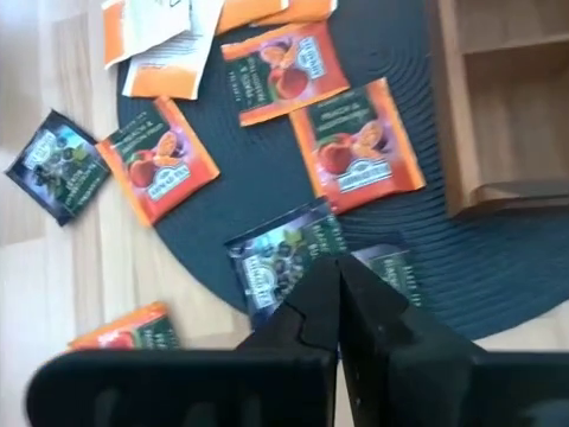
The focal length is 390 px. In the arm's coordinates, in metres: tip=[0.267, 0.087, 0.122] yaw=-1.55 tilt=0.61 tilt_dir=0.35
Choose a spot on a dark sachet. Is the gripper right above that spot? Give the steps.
Dark sachet: pixel (277, 257)
Going straight down, the gripper lands at: (369, 288)
Offset right in the picture ≈ -0.056 m
Offset up in the picture ≈ 0.019 m
Picture right, in the arm's axes = (cos(yaw), sin(yaw)) = (cos(-1.55), sin(-1.55)) = (0.021, -1.000)
Picture up, in the arm's axes = (-sin(yaw), cos(yaw)) = (1.000, 0.021)
Move = offset right × picture right + offset up × picture up = -0.056 × (0.021, -1.000) + 0.019 × (1.000, 0.021) = (0.018, 0.056) m
New position = tip + move = (0.267, 0.087) + (0.018, 0.056) = (0.285, 0.143) m
Distance to move = √(0.018² + 0.056²) = 0.059 m
Lined up (within 0.02 m)? 0.059 ≥ 0.02, so no
